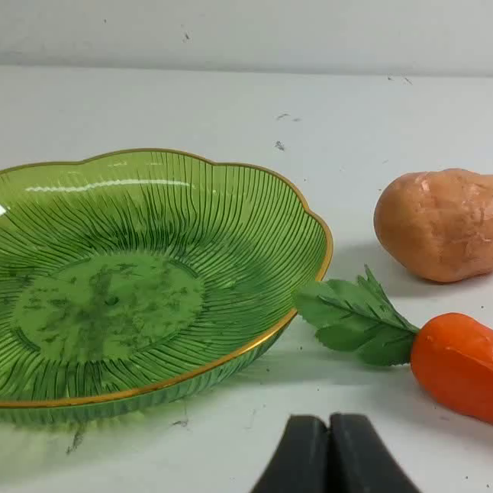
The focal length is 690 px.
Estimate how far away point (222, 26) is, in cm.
75.7
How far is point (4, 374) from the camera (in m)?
0.356
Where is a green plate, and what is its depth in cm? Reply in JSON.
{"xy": [72, 296], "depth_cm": 41.7}
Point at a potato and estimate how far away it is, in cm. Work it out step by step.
Location: (452, 220)
Edge pixels: (447, 170), (458, 280)
Size in the image = √((458 - 447)² + (280 - 170)²) = 111 px
Physical size ≈ 6.6 cm
Depth = focal length × physical size / size in the image = 690 × 6.6 / 111 = 41.0 cm
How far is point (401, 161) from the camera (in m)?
0.591
